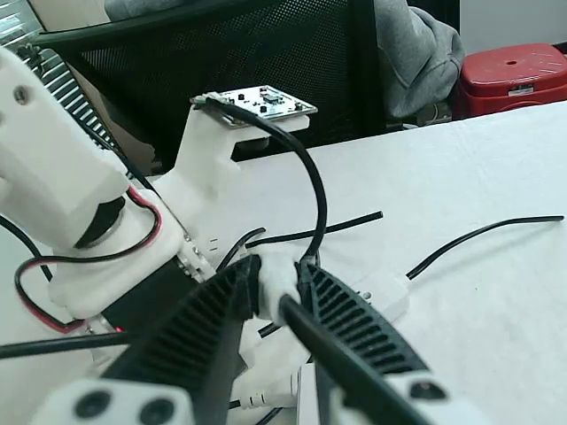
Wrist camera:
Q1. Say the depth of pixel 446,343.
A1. About 25.1 cm.

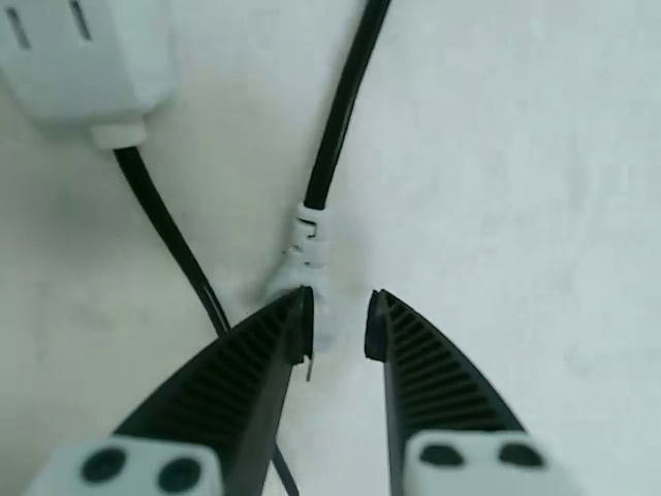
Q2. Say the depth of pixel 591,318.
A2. About 13.6 cm.

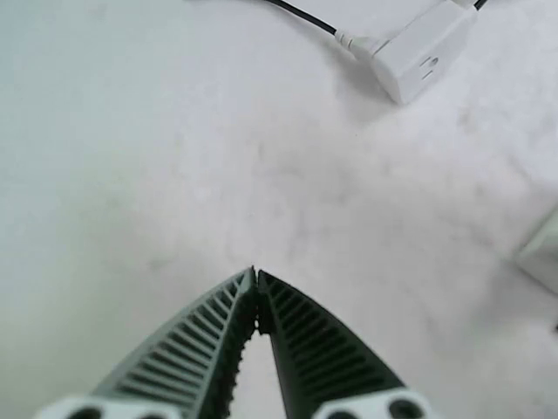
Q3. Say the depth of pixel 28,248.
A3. About 20.4 cm.

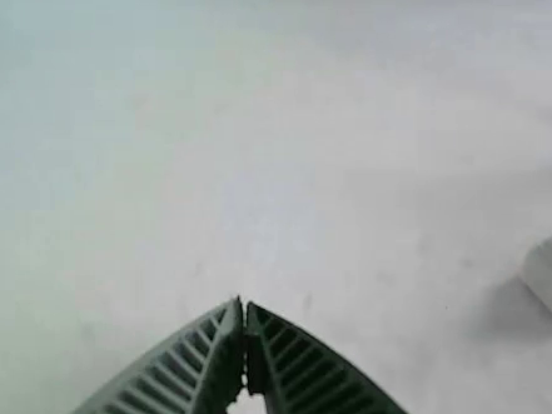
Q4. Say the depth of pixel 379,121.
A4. About 25.7 cm.

